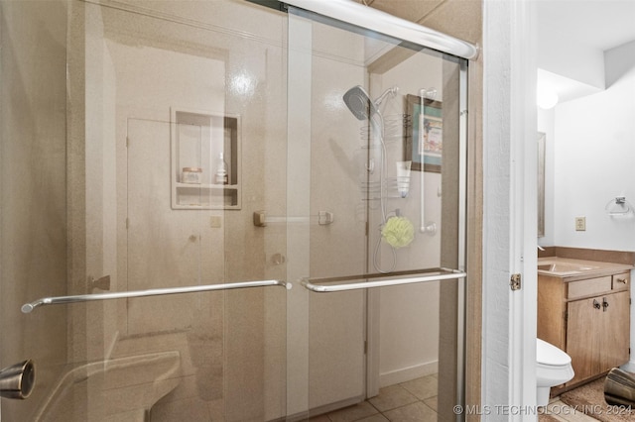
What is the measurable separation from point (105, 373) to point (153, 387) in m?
0.18

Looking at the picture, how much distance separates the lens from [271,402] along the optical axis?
4.66 feet

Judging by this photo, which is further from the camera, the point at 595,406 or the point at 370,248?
the point at 595,406

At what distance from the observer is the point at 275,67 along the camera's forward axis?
1404mm

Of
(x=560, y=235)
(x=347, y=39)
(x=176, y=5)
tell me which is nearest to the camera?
(x=347, y=39)

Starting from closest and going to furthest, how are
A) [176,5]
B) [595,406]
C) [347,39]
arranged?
[347,39]
[176,5]
[595,406]

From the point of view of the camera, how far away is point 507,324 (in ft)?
3.49

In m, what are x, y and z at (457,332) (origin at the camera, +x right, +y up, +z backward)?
(0.54, -0.47, -1.22)

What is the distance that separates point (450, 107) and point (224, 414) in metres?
1.59

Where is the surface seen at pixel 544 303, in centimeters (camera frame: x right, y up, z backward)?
(148, -60, -205)

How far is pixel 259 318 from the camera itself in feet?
4.67

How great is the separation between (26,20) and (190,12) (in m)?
0.57

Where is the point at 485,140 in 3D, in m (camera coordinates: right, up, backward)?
(0.61, 0.26, -1.14)

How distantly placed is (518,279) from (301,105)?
939mm

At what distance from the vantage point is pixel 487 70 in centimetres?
114

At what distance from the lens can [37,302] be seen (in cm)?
97

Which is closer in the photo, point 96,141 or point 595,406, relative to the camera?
point 96,141

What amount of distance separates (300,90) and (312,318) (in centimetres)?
79

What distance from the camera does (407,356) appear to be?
3.95 ft

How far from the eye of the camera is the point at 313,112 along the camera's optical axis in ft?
3.50

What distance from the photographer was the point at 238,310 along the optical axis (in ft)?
4.60

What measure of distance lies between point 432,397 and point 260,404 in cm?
74
